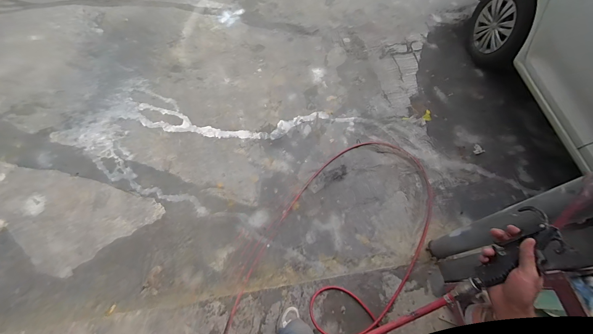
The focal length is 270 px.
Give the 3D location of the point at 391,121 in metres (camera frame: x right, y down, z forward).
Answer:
(0.681, -0.327, 1.910)

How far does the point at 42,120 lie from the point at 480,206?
296.8cm

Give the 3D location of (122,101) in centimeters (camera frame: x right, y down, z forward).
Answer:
(-127.0, -47.8, 194.3)

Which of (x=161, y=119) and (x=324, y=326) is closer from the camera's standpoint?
(x=324, y=326)

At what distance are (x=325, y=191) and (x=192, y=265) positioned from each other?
0.87 m

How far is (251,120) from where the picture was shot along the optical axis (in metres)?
1.85

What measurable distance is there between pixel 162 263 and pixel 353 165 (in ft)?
4.23

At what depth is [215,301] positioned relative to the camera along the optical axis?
55.03 inches

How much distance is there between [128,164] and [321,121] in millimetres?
1328

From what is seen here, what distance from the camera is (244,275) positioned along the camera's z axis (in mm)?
1433

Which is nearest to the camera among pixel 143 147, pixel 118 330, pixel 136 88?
pixel 118 330

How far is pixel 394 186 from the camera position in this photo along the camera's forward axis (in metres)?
1.71

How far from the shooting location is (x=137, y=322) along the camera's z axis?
4.461 ft

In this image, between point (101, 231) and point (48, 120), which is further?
point (48, 120)

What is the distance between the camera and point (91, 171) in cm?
173.3

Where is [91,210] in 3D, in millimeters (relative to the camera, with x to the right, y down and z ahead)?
(-1262, 271, 1638)

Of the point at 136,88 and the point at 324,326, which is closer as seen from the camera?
the point at 324,326

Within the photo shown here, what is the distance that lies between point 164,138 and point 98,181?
47.8cm

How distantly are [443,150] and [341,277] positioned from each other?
112.6 centimetres

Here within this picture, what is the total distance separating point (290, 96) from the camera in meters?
1.96

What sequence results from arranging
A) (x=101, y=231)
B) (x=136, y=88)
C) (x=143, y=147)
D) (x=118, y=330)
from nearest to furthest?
(x=118, y=330)
(x=101, y=231)
(x=143, y=147)
(x=136, y=88)

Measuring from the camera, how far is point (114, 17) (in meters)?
2.21

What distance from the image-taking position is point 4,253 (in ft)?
4.95
